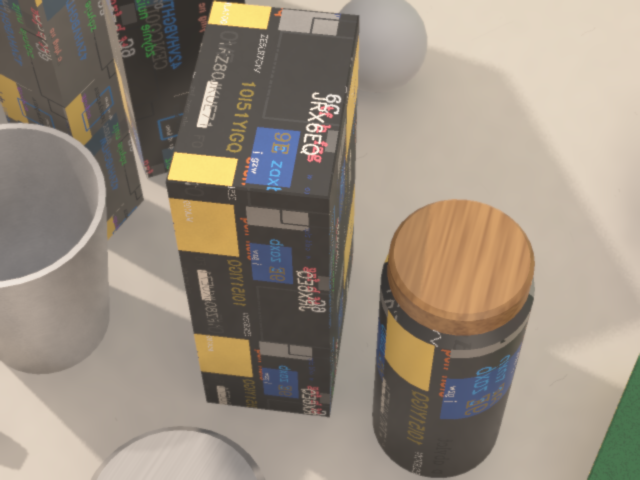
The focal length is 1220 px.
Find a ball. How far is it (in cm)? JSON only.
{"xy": [388, 43], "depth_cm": 66.8}
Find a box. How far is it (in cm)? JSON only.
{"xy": [268, 203], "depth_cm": 45.2}
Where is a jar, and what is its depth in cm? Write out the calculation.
Location: (449, 335)
Opposite edges: (378, 321), (518, 355)
Apparent span = √((518 − 378)² + (355 − 321)²) = 144 px
Real span ≈ 5.9 cm
Distance from the camera = focal length × real span ÷ apparent span = 1220 × 5.9 ÷ 144 = 50.0 cm
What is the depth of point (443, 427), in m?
0.525
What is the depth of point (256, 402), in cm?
59.1
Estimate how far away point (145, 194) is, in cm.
67.1
